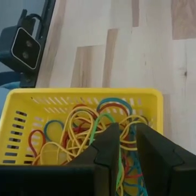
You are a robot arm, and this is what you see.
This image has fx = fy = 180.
How close are the fingertips to the bin located at (83, 93), distance-wise?
(1) 6.8 cm
(2) 4.6 cm
Answer: (1)
